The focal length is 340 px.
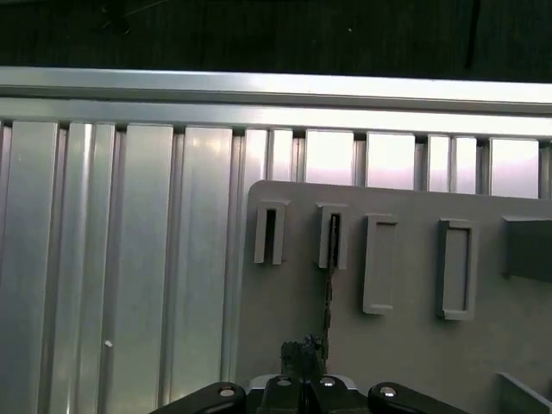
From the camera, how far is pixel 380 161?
0.221 metres

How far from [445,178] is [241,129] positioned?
136mm

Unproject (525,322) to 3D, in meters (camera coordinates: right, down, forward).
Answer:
(0.154, 0.068, 0.207)

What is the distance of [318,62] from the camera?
106.0cm

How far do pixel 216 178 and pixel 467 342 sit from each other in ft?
0.615

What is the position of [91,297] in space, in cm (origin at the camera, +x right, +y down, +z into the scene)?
(-12.1, 5.6, 22.4)

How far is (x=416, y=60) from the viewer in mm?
1059

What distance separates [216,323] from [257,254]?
6.3 centimetres

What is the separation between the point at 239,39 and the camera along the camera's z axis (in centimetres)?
107.0

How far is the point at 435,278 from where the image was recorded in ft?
0.688

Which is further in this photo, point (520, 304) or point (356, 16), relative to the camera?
point (356, 16)

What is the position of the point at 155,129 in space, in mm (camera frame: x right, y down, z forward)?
(-79, -54, 226)

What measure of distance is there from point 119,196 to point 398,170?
183mm

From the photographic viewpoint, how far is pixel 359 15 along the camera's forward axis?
1071mm

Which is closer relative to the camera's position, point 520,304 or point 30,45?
point 520,304

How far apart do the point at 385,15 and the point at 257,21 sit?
407 millimetres

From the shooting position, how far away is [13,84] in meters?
0.227

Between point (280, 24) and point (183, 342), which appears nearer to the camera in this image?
point (183, 342)

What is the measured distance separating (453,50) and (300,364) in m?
1.215

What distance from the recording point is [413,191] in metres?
0.213

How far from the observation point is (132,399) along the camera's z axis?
0.727 feet
